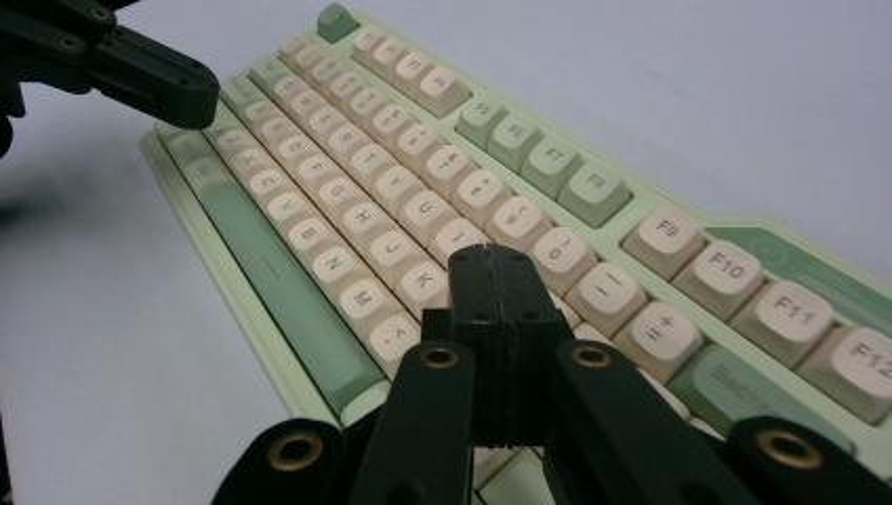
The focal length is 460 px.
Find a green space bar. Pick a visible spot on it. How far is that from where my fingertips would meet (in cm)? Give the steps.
Where the fingertips would meet: pixel (481, 278), depth ~ 11.2 cm
Green space bar: pixel (346, 373), depth ~ 13.9 cm
Forward = object depth - fingertip depth = 13.9 - 11.2 = 2.7 cm
Right of the fingertips ~ -3.9 cm
Down from the fingertips ~ 3.0 cm
Distance = sqrt(forward**2 + right**2 + down**2) = sqrt(2.7**2 + (-3.9)**2 + 3.0**2) = 5.6 cm
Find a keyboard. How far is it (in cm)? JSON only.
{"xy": [367, 165], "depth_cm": 18.6}
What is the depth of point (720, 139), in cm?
20.6
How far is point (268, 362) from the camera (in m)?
0.152
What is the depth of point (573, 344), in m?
0.071
